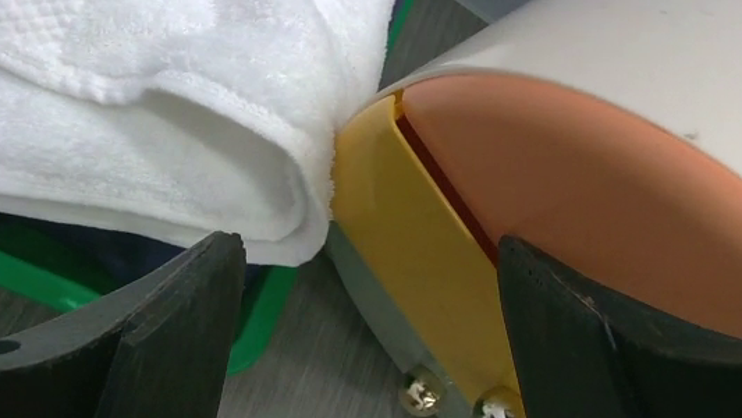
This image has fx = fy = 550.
fingertip distance (the white towel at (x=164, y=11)):
100 mm
the green tray at (x=22, y=261) side relative to gripper (left/right):
left
forward reach from the gripper tips to the green tray at (x=22, y=261):
24 mm
